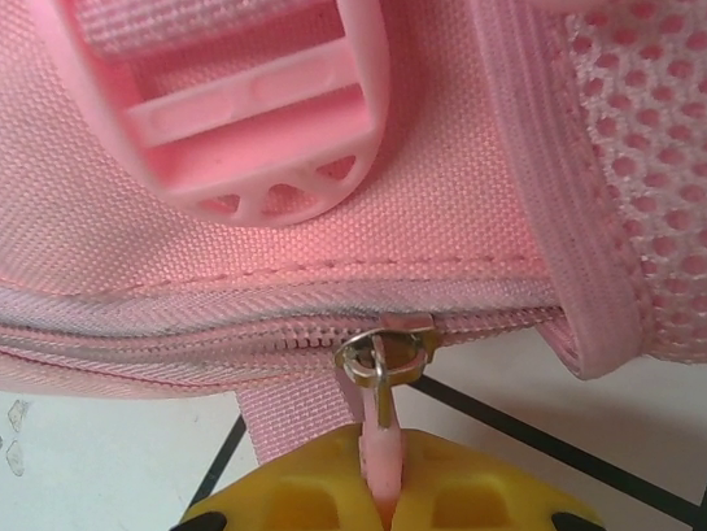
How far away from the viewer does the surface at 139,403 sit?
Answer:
15cm
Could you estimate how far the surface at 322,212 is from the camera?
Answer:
6cm
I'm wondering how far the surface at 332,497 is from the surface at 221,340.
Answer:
3cm
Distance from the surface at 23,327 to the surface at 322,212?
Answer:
4cm
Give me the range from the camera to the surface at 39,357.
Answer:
8cm
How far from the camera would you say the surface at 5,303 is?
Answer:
7cm
